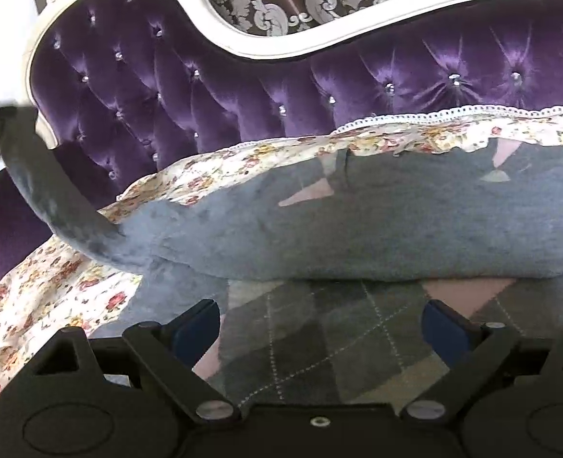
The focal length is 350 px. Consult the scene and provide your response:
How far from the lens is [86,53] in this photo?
607 millimetres

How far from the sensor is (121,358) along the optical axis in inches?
3.23

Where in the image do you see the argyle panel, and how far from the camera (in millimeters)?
(318, 340), 176 millimeters

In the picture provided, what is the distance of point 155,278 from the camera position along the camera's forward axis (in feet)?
0.992

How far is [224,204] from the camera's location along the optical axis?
0.389m

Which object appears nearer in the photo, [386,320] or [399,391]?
[399,391]

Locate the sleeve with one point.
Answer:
(49, 200)

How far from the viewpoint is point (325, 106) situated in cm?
52.8

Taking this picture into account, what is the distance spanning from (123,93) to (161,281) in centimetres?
51.5

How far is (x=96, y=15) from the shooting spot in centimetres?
58.6

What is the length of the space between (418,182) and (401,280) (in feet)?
0.416

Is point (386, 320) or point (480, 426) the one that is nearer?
point (480, 426)

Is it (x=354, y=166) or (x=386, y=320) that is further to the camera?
(x=354, y=166)

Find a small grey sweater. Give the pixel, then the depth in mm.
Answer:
(438, 229), 224 mm

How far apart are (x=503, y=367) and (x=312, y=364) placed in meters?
0.109

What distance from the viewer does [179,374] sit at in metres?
0.070

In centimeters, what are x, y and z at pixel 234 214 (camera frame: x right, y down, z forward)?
(-4.7, -1.4, 36.0)

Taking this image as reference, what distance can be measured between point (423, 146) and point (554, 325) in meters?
0.259

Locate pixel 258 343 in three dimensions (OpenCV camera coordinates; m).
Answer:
(-0.013, 0.062, 0.188)

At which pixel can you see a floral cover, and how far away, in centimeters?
[54,292], 38.0 centimeters

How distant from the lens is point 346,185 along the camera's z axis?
1.086ft
